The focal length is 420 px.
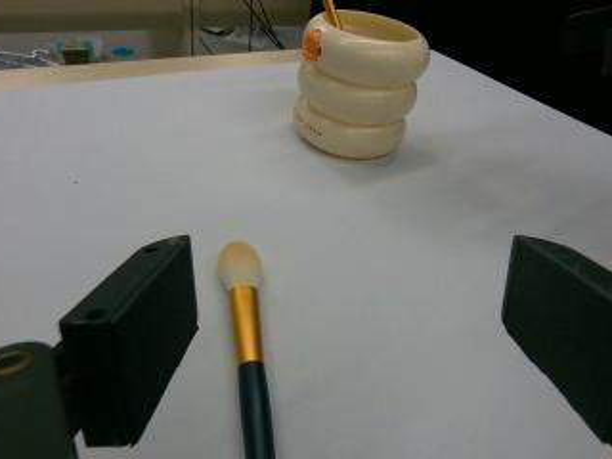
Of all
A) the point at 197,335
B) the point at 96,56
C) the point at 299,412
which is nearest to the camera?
the point at 299,412

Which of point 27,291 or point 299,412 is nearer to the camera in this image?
point 299,412

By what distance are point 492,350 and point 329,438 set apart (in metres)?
0.109

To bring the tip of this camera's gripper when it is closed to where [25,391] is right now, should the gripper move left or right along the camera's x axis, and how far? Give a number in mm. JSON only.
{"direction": "left", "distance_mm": 49}

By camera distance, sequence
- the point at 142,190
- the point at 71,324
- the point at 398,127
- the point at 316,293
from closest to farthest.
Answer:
the point at 71,324
the point at 316,293
the point at 142,190
the point at 398,127

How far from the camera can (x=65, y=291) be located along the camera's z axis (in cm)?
21.9

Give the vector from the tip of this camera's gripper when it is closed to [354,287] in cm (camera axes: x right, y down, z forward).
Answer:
(1.7, 2.8, 13.8)

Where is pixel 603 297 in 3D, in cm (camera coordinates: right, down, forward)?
(5.2, 1.2, 7.1)

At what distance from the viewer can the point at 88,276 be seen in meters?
0.229

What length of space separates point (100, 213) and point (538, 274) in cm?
25.6

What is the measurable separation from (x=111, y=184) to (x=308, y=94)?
0.547ft

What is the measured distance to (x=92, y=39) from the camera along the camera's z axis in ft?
6.236

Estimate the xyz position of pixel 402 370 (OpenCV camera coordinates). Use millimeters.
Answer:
(50, 73, 212)

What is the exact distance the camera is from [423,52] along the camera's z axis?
0.320 m

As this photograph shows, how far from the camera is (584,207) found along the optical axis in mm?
366

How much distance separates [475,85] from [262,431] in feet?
1.840

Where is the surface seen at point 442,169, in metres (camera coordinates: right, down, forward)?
(0.126, -0.055, 0.378)

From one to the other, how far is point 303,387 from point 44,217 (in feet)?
0.619

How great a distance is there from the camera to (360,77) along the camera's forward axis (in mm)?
308

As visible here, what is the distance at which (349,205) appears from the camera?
12.34 inches

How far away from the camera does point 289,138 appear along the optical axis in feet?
1.239

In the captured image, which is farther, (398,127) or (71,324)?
(398,127)

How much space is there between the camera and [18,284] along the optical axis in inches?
8.59

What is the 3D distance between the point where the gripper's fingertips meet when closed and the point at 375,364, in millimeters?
119

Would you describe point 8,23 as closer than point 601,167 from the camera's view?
No

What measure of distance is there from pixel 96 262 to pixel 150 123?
0.551ft

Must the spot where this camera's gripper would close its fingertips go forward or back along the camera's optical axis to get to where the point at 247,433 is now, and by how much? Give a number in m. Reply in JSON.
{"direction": "forward", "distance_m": 0.057}
